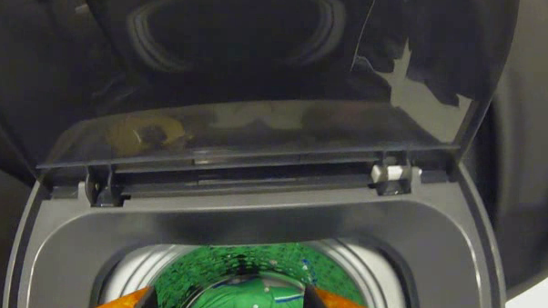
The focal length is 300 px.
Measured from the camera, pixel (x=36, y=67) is 5.3 inches away.
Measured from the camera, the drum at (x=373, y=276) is 8.9 inches away.
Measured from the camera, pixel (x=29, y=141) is 7.0 inches away.
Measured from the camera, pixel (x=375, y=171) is 8.5 inches away.
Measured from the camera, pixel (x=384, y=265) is 9.0 inches away.
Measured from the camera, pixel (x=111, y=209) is 8.3 inches away.
